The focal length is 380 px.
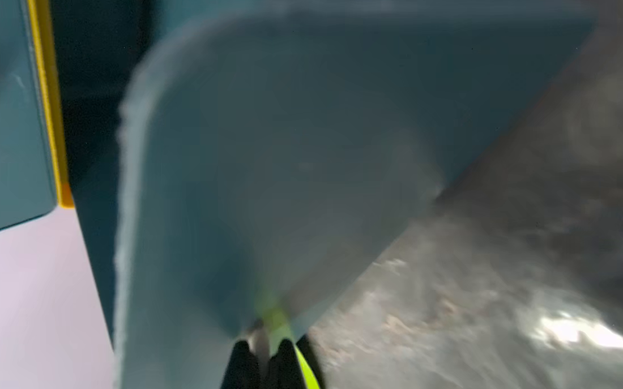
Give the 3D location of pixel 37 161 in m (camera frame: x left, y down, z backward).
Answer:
(0.123, -0.013, -0.154)

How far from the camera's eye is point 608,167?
0.271ft

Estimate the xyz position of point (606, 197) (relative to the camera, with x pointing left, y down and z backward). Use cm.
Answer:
(-5.7, 0.0, -8.4)

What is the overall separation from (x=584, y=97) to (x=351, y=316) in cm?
10.2

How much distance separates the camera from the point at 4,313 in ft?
1.662

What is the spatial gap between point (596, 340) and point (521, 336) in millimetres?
15

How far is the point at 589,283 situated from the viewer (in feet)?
0.303

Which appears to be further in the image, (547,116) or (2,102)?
(2,102)

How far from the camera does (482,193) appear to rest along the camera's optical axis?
0.102 m

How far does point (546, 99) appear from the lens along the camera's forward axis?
3.36 inches

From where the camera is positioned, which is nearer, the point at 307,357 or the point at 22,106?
the point at 22,106

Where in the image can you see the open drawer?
(276,148)

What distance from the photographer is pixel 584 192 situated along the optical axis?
0.285ft

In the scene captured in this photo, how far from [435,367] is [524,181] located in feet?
0.214

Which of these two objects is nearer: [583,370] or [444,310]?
[583,370]

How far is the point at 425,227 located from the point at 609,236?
4.0 cm

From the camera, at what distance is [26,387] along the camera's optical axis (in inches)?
20.13

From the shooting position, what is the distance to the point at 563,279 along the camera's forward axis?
3.75 inches
